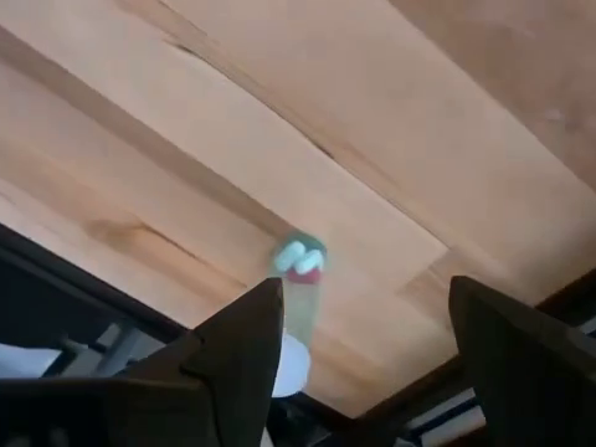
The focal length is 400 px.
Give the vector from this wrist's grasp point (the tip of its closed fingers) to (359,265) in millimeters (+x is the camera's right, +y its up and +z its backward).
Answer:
(7, 0, -69)

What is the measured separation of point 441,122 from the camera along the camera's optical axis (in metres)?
0.13

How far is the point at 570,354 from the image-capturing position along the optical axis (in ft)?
0.20

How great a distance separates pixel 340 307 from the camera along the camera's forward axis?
19.4 centimetres

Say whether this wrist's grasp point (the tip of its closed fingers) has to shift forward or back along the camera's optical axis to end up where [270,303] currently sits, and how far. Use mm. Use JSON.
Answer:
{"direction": "back", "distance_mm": 19}

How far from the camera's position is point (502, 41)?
116mm

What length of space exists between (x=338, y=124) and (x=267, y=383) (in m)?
0.09

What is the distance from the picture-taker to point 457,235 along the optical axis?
15.8 centimetres

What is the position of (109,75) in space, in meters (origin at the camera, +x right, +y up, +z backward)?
(-0.067, 0.054, -0.151)

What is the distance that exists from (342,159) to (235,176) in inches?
1.74

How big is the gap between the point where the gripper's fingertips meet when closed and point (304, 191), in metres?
0.06

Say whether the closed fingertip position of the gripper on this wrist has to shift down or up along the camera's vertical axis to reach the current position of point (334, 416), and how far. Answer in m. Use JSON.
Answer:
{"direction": "down", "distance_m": 0.102}

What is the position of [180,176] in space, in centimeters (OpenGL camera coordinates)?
(-4.8, 1.9, -17.0)

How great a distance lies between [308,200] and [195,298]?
0.09m

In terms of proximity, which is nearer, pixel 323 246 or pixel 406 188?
pixel 406 188

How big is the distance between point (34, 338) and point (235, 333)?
0.25 metres

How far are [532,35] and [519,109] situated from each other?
23 millimetres

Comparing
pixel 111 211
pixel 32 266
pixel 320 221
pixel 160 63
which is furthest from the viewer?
pixel 32 266

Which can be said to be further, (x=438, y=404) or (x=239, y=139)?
(x=438, y=404)

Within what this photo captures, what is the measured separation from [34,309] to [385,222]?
0.690 ft

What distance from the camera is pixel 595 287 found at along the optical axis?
0.501ft

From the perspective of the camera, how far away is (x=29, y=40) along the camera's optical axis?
0.493ft

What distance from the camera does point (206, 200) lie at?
6.86 inches

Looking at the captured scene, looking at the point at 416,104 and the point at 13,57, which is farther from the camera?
the point at 13,57

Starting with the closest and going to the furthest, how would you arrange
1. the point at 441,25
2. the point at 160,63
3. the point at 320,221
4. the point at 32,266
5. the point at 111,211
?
1. the point at 441,25
2. the point at 160,63
3. the point at 320,221
4. the point at 111,211
5. the point at 32,266

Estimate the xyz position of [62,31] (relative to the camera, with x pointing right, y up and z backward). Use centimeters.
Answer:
(-8.1, 6.6, -14.5)

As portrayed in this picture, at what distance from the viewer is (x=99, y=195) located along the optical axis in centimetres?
18.5
